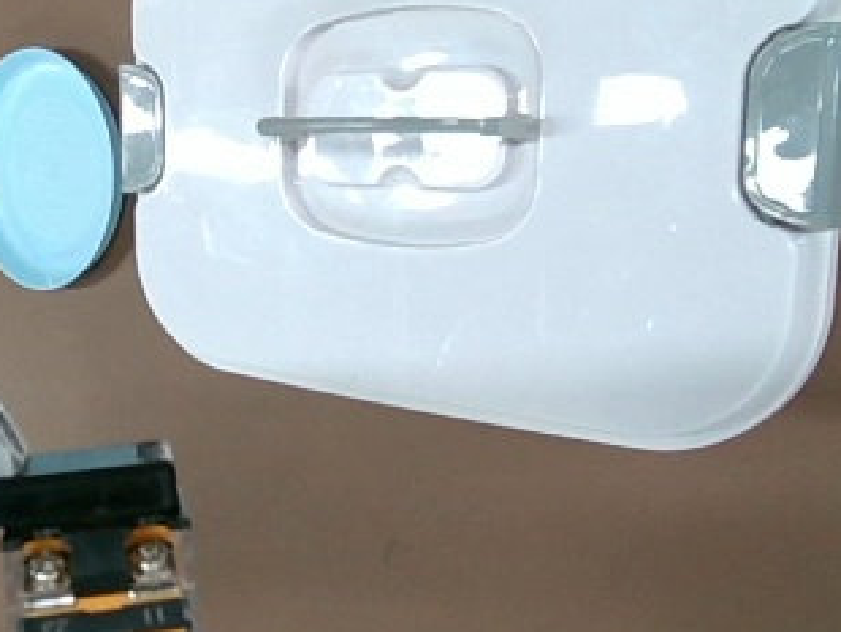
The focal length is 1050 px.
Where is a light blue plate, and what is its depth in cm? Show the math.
Location: (42, 131)
Opposite edges: (35, 49), (47, 287)
Size in the image = sqrt((47 - 35)**2 + (287 - 49)**2) = 238 px
Physical size ~ 17.8 cm
Depth = focal length * physical size / size in the image = 1050 * 17.8 / 238 = 78.5 cm
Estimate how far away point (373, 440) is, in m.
0.64
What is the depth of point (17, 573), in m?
0.19
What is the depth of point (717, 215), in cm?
35.6
